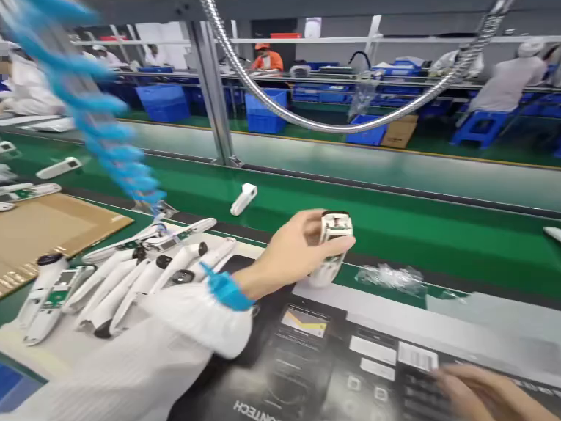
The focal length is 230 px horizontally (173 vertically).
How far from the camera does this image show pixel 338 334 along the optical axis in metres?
0.323

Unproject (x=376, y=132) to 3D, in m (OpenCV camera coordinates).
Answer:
(1.114, -1.194, 2.715)

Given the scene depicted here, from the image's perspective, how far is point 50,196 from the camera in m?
0.639

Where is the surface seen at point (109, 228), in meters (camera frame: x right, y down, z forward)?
(-0.396, 0.056, 0.524)

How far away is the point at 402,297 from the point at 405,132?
2.808 m

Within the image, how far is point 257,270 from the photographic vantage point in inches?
9.01

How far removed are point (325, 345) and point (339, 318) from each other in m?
0.053

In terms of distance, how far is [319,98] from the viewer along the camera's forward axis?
4.721 meters

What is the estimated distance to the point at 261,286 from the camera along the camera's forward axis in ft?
0.742

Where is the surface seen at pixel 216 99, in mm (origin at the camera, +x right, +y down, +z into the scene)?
(-177, -405, 643)

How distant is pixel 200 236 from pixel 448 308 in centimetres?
47.1

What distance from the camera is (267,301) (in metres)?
0.367

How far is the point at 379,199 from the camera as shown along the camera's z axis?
630mm

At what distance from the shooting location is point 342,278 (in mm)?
408

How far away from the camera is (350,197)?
0.650 m

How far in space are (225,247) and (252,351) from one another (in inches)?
9.08

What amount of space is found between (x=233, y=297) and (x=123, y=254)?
31.8 cm
